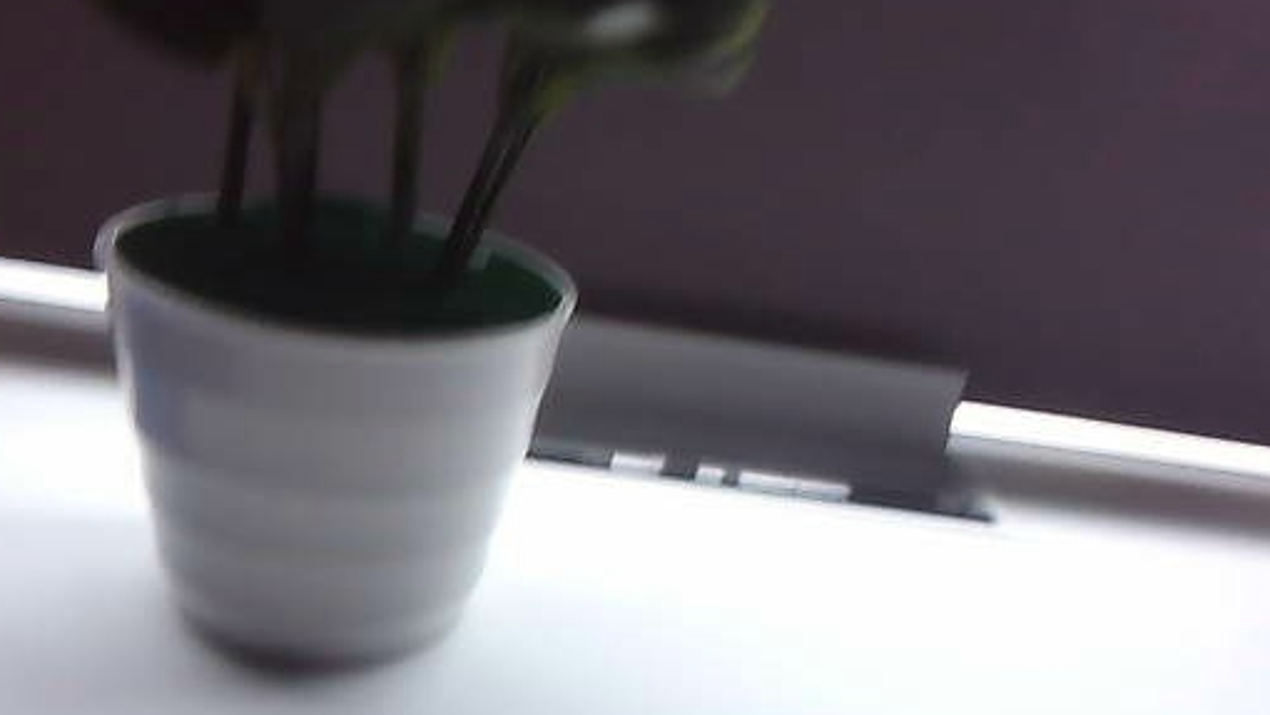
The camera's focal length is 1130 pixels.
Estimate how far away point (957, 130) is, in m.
0.643
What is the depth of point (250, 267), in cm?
40.1
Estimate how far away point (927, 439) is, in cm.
68.1
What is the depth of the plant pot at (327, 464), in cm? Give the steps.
True size ≈ 12.6 cm
Edge pixels: (133, 416), (516, 464)
Size in the image = √((516 - 133)² + (464 - 416)²) = 386 px
Depth = focal length · true size / size in the image = 1130 · 12.6 / 386 = 36.9 cm
